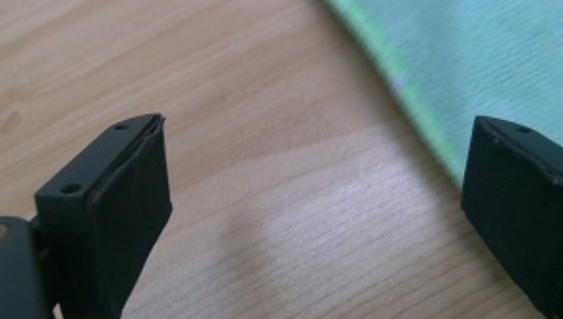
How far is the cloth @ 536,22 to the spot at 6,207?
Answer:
Roughly 19.4 cm in a straight line.
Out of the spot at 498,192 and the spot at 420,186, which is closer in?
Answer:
It's the spot at 498,192.
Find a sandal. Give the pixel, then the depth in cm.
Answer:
No sandal in view, so I can't say.
